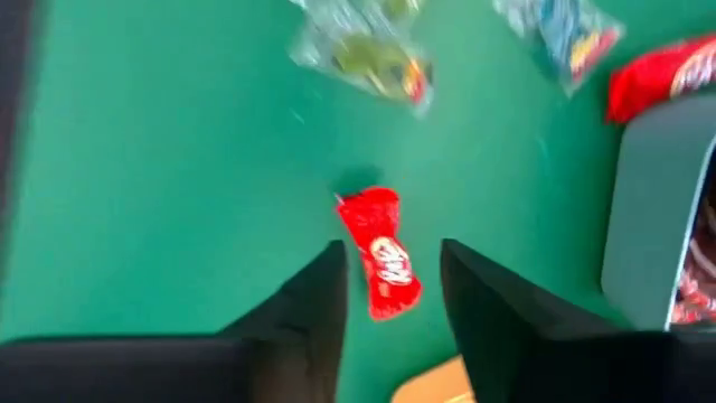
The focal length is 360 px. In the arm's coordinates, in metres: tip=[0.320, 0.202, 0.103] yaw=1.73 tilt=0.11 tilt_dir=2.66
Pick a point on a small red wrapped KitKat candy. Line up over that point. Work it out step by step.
Small red wrapped KitKat candy: pixel (380, 251)
Going straight down, the gripper lands at: (367, 196)
Gap right in the image ~ 0.007 m
Gap up in the image ~ -0.027 m
Image right, in the arm's axes = (cos(yaw), sin(yaw)) = (cos(1.73), sin(1.73)) = (-0.159, 0.987)
Image up, in the arm's axes = (-sin(yaw), cos(yaw)) = (-0.987, -0.159)
Move = gap right * image right + gap up * image up = 0.007 * (-0.159, 0.987) + (-0.027) * (-0.987, -0.159) = (0.026, 0.011) m
Target = tip + move = (0.320, 0.202) + (0.026, 0.011) = (0.346, 0.213) m
Length of the move = sqrt(0.026**2 + 0.011**2) = 0.028 m
Already lined up (within 0.02 m)? 0.028 >= 0.02, so no
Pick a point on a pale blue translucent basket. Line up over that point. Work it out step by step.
Pale blue translucent basket: pixel (648, 213)
Going straight down, the gripper lands at: (367, 196)
Gap right in the image ~ 0.150 m
Gap up in the image ~ -0.010 m
Image right, in the arm's axes = (cos(yaw), sin(yaw)) = (cos(1.73), sin(1.73)) = (-0.159, 0.987)
Image up, in the arm's axes = (-sin(yaw), cos(yaw)) = (-0.987, -0.159)
Move = gap right * image right + gap up * image up = 0.150 * (-0.159, 0.987) + (-0.010) * (-0.987, -0.159) = (-0.014, 0.150) m
Target = tip + move = (0.320, 0.202) + (-0.014, 0.150) = (0.306, 0.352) m
Length of the move = sqrt((-0.014)**2 + 0.150**2) = 0.151 m
Already lined up (within 0.02 m)? 0.151 >= 0.02, so no
